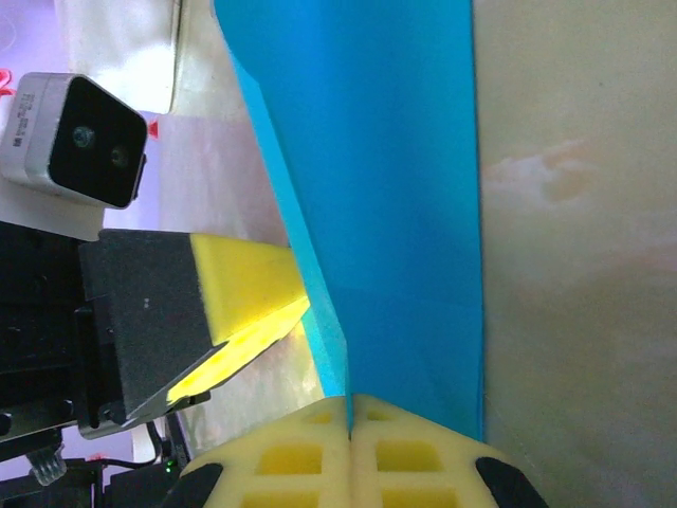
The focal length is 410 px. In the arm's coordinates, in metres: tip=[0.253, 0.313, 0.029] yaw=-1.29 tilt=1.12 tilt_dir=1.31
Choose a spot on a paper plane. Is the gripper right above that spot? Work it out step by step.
Paper plane: at (390, 181)
Where the gripper would land: (411, 402)
Gap right in the picture ≈ 0.006 m (as if seen from straight overhead; perspective puts the point's pixel left of the landing spot)
Gap up in the picture ≈ 0.052 m
Picture right, in the arm's axes = (cos(yaw), sin(yaw)) = (cos(-1.29), sin(-1.29)) = (0.277, -0.961)
Picture up, in the arm's axes = (-sin(yaw), cos(yaw)) = (0.961, 0.277)
Move = gap right × picture right + gap up × picture up = 0.006 × (0.277, -0.961) + 0.052 × (0.961, 0.277) = (0.052, 0.009) m
New position = tip + move = (0.253, 0.313) + (0.052, 0.009) = (0.305, 0.322) m
Distance to move = √(0.052² + 0.009²) = 0.053 m
Lined up (within 0.02 m)? 0.053 ≥ 0.02, so no
